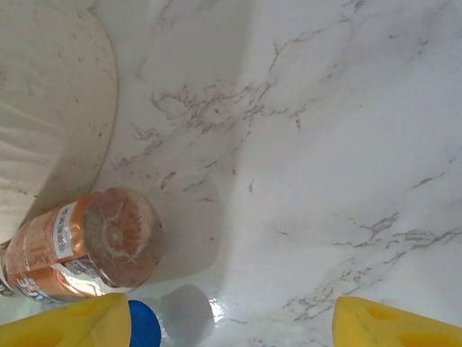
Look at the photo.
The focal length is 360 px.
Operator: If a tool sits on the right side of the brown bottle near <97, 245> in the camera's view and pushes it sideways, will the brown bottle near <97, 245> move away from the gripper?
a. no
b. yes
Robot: b
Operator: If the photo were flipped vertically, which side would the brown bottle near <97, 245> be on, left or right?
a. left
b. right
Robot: a
